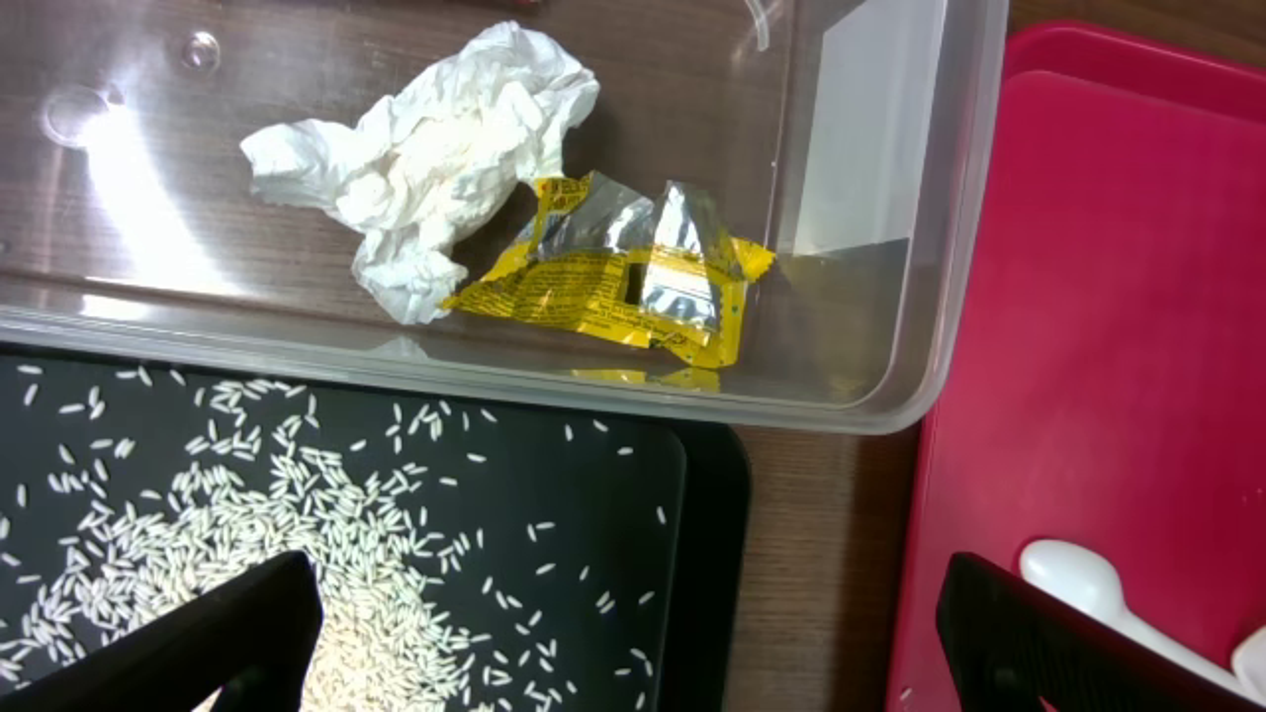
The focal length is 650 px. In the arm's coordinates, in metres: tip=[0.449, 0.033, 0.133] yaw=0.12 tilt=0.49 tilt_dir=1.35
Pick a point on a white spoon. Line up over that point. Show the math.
White spoon: pixel (1081, 584)
Spot straight below the gripper: (563, 453)
Gap right in the picture ~ 0.220 m
Gap up in the picture ~ -0.059 m
Picture right, in the arm's axes = (cos(yaw), sin(yaw)) = (cos(0.12), sin(0.12)) = (0.993, 0.120)
Picture up, in the arm's axes = (-sin(yaw), cos(yaw)) = (-0.120, 0.993)
Move = gap right * picture right + gap up * picture up = 0.220 * (0.993, 0.120) + (-0.059) * (-0.120, 0.993) = (0.226, -0.032) m
New position = tip + move = (0.449, 0.033) + (0.226, -0.032) = (0.675, 0.001) m
Distance to move = sqrt(0.226**2 + (-0.032)**2) = 0.228 m
Already lined up (within 0.02 m)? 0.228 >= 0.02, so no
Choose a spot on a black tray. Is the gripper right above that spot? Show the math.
Black tray: pixel (655, 515)
Spot straight below the gripper: (563, 453)
Gap right in the picture ~ 0.034 m
Gap up in the picture ~ -0.023 m
Picture right, in the arm's axes = (cos(yaw), sin(yaw)) = (cos(0.12), sin(0.12)) = (0.993, 0.120)
Picture up, in the arm's axes = (-sin(yaw), cos(yaw)) = (-0.120, 0.993)
Move = gap right * picture right + gap up * picture up = 0.034 * (0.993, 0.120) + (-0.023) * (-0.120, 0.993) = (0.037, -0.019) m
New position = tip + move = (0.449, 0.033) + (0.037, -0.019) = (0.486, 0.014) m
Distance to move = sqrt(0.037**2 + (-0.019)**2) = 0.042 m
Lined up (within 0.02 m)? 0.042 >= 0.02, so no
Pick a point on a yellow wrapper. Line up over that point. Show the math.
Yellow wrapper: pixel (614, 277)
Spot straight below the gripper: (563, 453)
Gap right in the picture ~ 0.012 m
Gap up in the picture ~ 0.058 m
Picture right, in the arm's axes = (cos(yaw), sin(yaw)) = (cos(0.12), sin(0.12)) = (0.993, 0.120)
Picture up, in the arm's axes = (-sin(yaw), cos(yaw)) = (-0.120, 0.993)
Move = gap right * picture right + gap up * picture up = 0.012 * (0.993, 0.120) + 0.058 * (-0.120, 0.993) = (0.005, 0.059) m
New position = tip + move = (0.449, 0.033) + (0.005, 0.059) = (0.454, 0.092) m
Distance to move = sqrt(0.005**2 + 0.059**2) = 0.059 m
Already lined up (within 0.02 m)? 0.059 >= 0.02, so no
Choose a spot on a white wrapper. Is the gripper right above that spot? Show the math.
White wrapper: pixel (448, 159)
Spot straight below the gripper: (563, 453)
Gap right in the picture ~ -0.038 m
Gap up in the picture ~ 0.092 m
Picture right, in the arm's axes = (cos(yaw), sin(yaw)) = (cos(0.12), sin(0.12)) = (0.993, 0.120)
Picture up, in the arm's axes = (-sin(yaw), cos(yaw)) = (-0.120, 0.993)
Move = gap right * picture right + gap up * picture up = -0.038 * (0.993, 0.120) + 0.092 * (-0.120, 0.993) = (-0.049, 0.087) m
New position = tip + move = (0.449, 0.033) + (-0.049, 0.087) = (0.400, 0.120) m
Distance to move = sqrt((-0.049)**2 + 0.087**2) = 0.100 m
Lined up (within 0.02 m)? 0.100 >= 0.02, so no
